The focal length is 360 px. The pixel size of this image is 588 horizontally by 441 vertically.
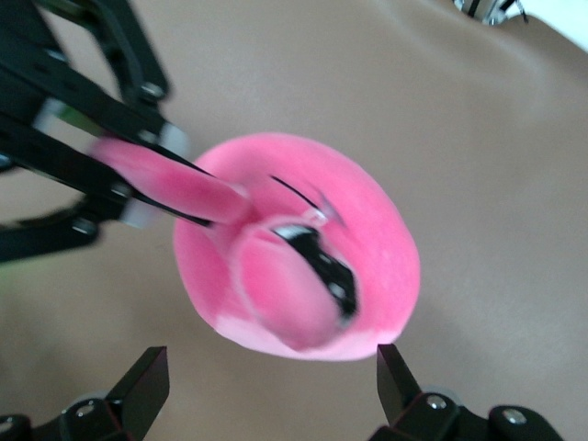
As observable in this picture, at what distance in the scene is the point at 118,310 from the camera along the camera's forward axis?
2.154 ft

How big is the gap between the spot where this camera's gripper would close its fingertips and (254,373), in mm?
472

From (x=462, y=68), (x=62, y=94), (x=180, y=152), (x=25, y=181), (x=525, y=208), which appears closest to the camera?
(x=62, y=94)

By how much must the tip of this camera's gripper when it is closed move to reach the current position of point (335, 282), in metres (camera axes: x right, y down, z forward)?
(0.032, -0.028, 0.024)

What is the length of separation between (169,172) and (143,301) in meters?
0.56

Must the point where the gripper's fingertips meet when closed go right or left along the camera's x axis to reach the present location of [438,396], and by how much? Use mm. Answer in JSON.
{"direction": "right", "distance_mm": 53}

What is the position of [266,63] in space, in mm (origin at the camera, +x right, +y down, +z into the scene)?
(-52, -281, 630)

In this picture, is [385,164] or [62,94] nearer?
[62,94]

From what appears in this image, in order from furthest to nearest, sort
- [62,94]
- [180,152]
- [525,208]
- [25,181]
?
[25,181]
[525,208]
[180,152]
[62,94]

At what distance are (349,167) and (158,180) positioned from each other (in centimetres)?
11.3

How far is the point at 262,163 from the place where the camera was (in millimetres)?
214

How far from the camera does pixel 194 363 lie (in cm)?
61.6

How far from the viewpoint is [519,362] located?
19.99 inches

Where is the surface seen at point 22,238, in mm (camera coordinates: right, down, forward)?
(-112, 7, 144)

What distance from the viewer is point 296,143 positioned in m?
0.22

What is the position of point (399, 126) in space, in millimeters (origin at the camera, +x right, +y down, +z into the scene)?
(166, -154, 571)

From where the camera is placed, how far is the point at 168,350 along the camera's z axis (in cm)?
62.7

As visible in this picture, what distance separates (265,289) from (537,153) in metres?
0.52

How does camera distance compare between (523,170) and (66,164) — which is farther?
(523,170)

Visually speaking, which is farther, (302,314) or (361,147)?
(361,147)

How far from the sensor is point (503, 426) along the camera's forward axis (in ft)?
0.30

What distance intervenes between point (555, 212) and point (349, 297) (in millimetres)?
478

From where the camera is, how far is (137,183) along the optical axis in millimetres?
155

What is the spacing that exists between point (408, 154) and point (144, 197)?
483 mm

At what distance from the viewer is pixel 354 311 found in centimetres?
19.0

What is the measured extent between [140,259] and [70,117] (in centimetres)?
56.6

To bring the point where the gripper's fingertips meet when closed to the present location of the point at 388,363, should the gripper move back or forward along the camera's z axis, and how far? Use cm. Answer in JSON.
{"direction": "back", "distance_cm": 3.2}
